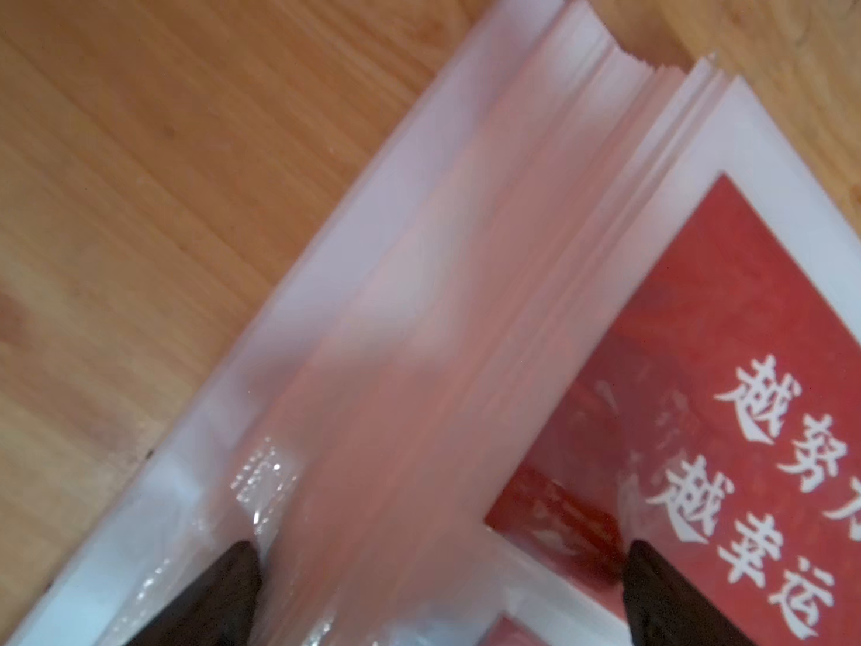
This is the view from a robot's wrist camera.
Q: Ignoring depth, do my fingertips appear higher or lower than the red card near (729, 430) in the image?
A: lower
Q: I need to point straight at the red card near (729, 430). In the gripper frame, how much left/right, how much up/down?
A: right by 7.4 centimetres, up by 2.5 centimetres
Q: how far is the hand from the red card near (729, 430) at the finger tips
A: 8.0 centimetres
